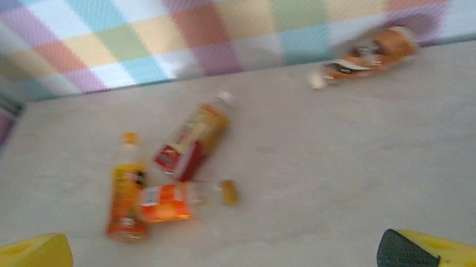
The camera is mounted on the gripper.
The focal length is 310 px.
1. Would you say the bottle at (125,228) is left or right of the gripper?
Left, I think.
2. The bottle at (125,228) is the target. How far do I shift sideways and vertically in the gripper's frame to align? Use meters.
To center the bottle at (125,228) on the tool axis, the gripper moves 0.150 m left and 0.279 m down.
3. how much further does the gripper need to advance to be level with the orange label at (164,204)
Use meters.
0.314 m.
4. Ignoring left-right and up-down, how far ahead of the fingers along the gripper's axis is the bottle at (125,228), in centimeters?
29.9 cm along the approach axis.
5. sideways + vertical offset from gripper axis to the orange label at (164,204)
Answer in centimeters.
In gripper coordinates, pointing the fingers straight at the orange label at (164,204) calls for a shift of 8.9 cm left and 24.3 cm down.
